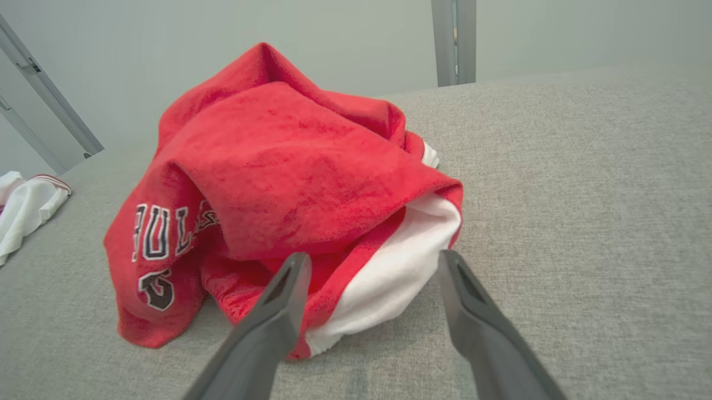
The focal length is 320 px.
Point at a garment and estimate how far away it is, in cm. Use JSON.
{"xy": [287, 173], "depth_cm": 13.0}
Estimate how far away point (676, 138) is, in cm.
20.3
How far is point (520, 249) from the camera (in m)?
0.17
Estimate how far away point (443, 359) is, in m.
0.14
